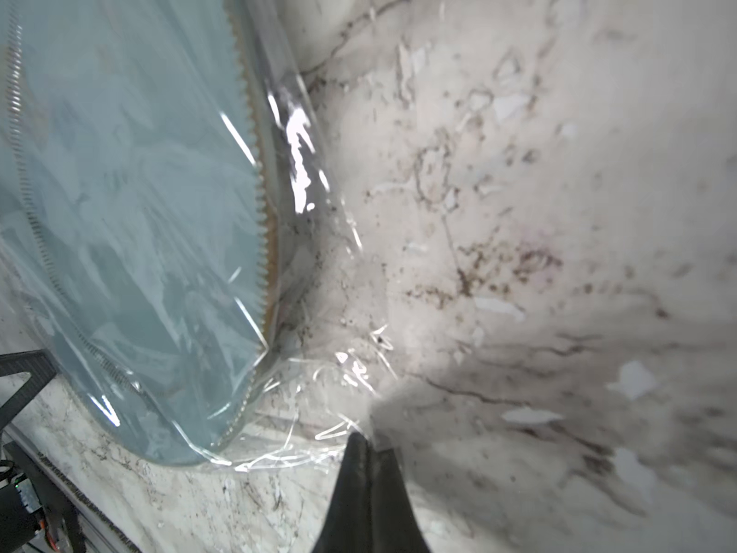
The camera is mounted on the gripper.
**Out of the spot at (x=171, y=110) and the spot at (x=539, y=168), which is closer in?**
spot at (x=539, y=168)

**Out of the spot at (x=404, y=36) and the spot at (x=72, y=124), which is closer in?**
spot at (x=404, y=36)

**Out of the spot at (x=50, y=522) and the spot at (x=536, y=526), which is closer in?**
spot at (x=536, y=526)

